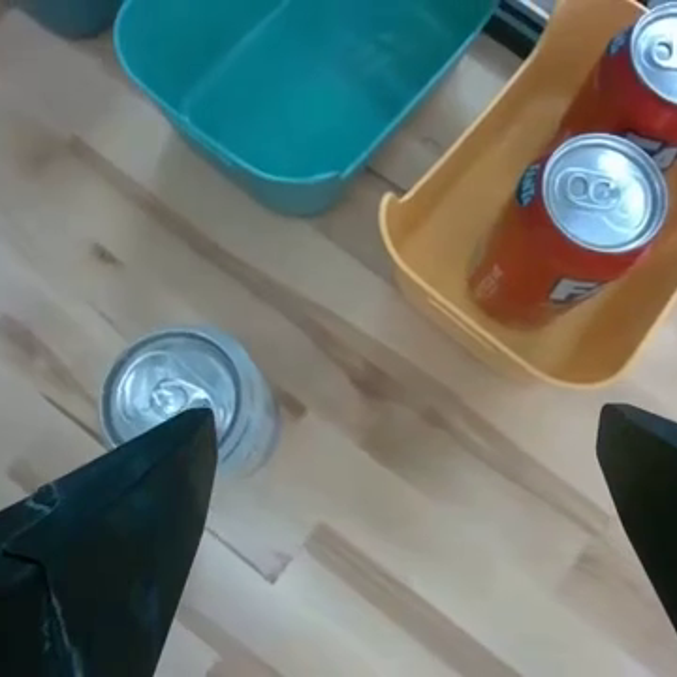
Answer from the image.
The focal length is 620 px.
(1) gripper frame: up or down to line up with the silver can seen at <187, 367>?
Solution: Down.
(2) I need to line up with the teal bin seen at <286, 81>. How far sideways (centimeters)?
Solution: 6.2 cm left.
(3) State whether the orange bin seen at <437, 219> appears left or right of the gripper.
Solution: Right.
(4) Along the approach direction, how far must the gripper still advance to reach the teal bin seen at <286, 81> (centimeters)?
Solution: About 33.2 cm.
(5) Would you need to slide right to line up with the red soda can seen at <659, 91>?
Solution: Yes.
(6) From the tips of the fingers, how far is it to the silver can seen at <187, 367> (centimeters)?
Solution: About 15.0 cm.
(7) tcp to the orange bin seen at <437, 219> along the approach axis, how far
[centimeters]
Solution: About 28.6 cm.
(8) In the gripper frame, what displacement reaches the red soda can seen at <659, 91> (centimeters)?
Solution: 12.1 cm right, 6.2 cm up and 19.8 cm forward.
